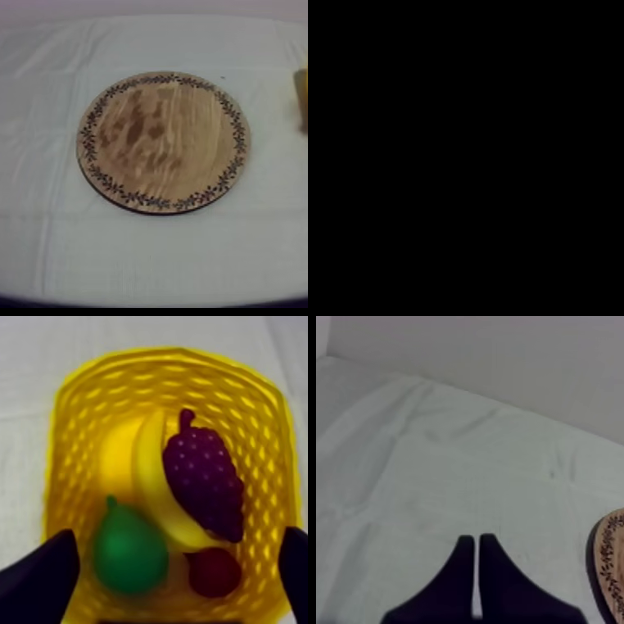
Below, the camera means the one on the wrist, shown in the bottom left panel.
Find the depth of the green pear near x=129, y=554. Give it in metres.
0.234m, roughly.

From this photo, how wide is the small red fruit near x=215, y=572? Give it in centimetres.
About 4.6cm, judging by the image.

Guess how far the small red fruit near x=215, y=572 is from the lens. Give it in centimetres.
About 25.8cm.

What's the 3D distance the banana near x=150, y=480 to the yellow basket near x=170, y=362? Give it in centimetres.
Around 10.2cm, point to point.

